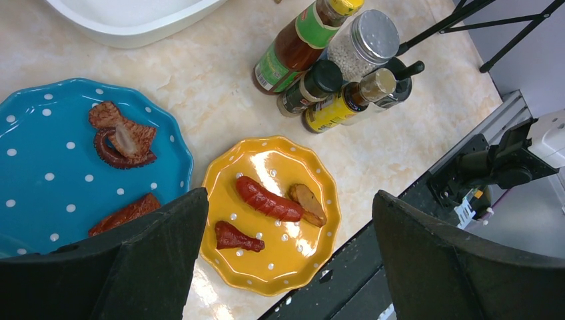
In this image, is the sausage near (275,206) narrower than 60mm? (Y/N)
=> Y.
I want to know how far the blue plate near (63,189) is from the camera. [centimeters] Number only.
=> 28.5
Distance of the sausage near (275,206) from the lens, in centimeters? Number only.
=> 34.7
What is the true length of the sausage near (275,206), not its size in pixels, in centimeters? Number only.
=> 9.1
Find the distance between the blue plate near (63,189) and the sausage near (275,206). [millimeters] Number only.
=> 220
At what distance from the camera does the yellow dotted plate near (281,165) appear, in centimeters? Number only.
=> 39.1
